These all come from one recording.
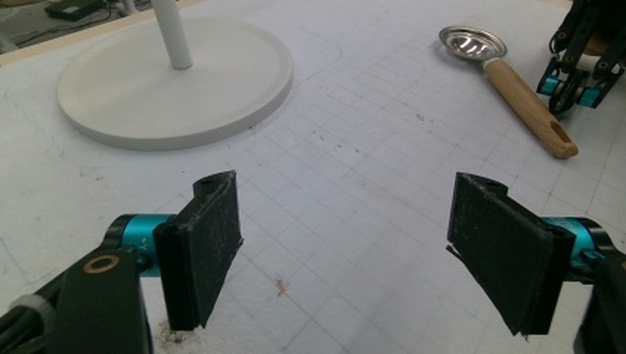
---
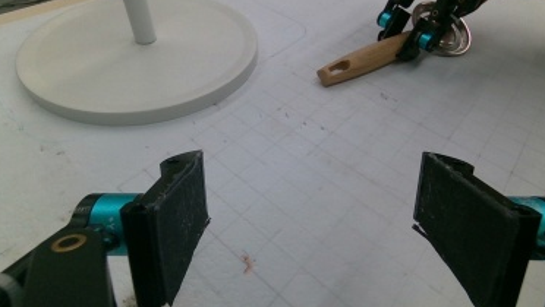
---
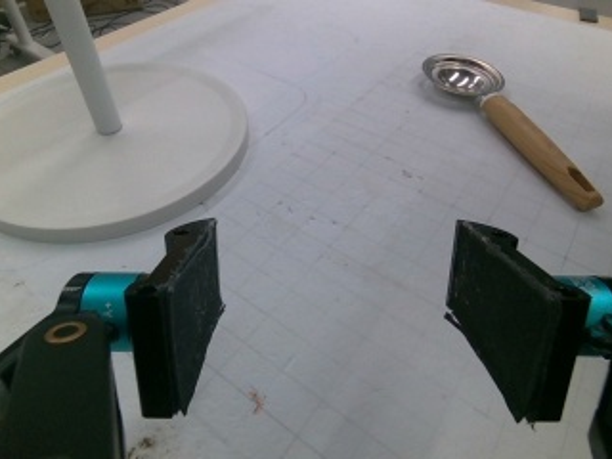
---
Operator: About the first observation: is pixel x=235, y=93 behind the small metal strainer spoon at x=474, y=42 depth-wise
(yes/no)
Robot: No.
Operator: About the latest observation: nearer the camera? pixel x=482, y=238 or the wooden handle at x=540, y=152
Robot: It looks like pixel x=482, y=238 is nearer.
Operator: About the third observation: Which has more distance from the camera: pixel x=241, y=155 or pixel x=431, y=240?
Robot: The more distant is pixel x=241, y=155.
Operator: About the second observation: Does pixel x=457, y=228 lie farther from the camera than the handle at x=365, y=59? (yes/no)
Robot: No.
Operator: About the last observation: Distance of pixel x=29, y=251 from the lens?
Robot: 24.3 cm.
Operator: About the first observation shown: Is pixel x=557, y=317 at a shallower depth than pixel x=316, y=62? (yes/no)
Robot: Yes.
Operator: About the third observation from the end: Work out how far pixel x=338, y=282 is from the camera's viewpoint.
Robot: Its depth is about 18.0 cm.
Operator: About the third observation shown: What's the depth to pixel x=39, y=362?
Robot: It's roughly 5.8 cm from the lens.
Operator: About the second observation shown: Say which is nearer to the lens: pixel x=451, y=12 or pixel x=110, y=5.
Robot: Pixel x=451, y=12 is closest.
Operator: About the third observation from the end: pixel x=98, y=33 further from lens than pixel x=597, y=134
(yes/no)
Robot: Yes.
